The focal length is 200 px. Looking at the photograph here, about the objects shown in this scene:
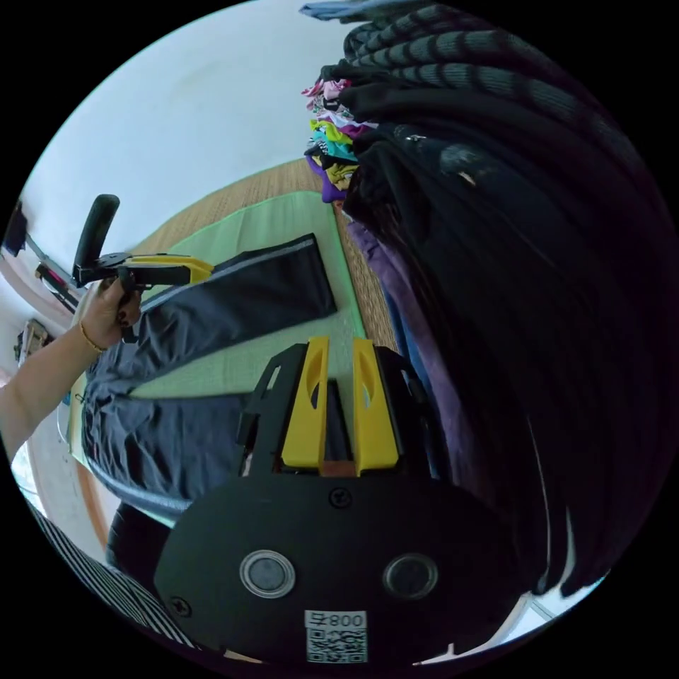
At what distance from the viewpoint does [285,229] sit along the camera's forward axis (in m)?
0.38

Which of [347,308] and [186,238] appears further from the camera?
[186,238]

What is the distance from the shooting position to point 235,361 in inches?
11.31

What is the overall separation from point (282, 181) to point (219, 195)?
0.29m

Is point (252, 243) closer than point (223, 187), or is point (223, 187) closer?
point (252, 243)

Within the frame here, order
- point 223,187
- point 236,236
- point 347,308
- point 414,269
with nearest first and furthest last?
point 414,269, point 347,308, point 236,236, point 223,187

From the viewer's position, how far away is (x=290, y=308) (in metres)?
0.30

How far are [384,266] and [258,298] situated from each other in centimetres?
21.6

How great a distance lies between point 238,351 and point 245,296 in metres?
0.10

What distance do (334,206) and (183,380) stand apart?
47.3cm

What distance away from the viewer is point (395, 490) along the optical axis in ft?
0.15

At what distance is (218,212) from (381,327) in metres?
0.63

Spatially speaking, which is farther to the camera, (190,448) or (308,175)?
(308,175)

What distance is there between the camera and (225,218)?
0.45 m

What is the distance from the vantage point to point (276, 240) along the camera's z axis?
0.37 m

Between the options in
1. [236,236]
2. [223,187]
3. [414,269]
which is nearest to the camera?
[414,269]

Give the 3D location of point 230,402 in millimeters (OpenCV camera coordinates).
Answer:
(-166, 84, 261)

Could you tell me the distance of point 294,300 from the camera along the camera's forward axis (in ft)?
1.01

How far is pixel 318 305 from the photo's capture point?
11.70 inches

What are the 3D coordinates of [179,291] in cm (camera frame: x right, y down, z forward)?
(-38.7, -12.7, 36.7)

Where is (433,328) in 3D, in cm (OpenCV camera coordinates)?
(8.5, -1.6, 17.6)

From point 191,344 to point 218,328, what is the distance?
7.2cm

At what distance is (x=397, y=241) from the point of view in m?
0.20
